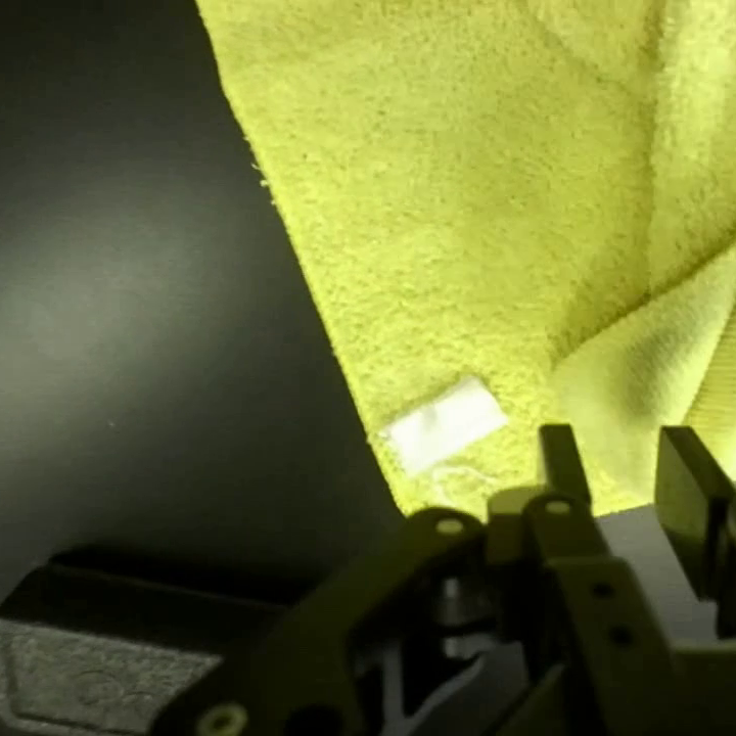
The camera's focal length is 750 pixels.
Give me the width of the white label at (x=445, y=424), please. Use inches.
~0.7 in

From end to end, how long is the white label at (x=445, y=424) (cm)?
~3.4 cm

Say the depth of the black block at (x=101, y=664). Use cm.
~25.9 cm

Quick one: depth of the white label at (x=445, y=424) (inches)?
~8.6 in

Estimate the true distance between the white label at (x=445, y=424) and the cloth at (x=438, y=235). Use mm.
~54 mm

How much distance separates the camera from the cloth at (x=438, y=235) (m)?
~0.206 m

